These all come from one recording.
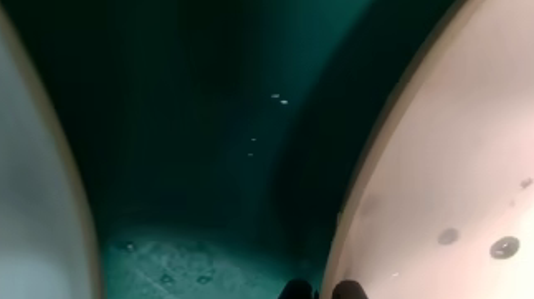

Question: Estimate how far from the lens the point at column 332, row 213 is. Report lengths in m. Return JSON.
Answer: {"result_m": 0.094}

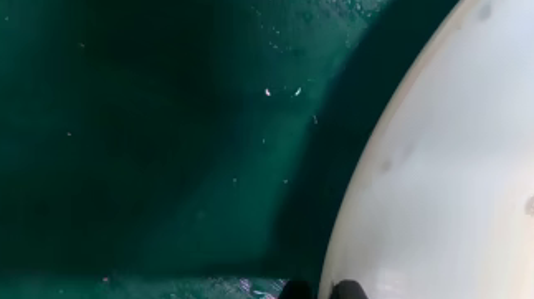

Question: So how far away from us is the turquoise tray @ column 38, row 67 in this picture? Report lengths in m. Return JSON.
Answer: {"result_m": 0.093}

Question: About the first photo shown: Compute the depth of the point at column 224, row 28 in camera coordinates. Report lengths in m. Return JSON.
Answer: {"result_m": 0.079}

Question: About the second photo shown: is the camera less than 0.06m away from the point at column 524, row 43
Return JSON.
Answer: {"result": false}

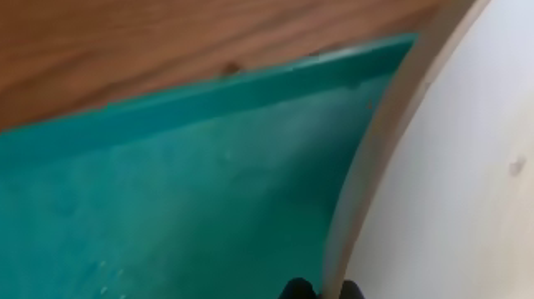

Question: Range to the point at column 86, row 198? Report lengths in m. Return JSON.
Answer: {"result_m": 0.258}

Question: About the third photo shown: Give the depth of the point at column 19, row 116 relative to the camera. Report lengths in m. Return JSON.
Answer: {"result_m": 0.264}

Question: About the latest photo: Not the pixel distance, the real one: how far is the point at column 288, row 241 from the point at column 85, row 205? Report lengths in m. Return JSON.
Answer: {"result_m": 0.095}

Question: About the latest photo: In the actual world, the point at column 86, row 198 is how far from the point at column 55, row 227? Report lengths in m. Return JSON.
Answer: {"result_m": 0.018}

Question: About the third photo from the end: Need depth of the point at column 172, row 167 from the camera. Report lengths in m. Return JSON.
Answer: {"result_m": 0.088}

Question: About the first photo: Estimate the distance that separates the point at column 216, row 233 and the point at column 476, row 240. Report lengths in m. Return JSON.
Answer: {"result_m": 0.047}

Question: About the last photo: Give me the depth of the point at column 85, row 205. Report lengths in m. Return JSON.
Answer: {"result_m": 0.258}

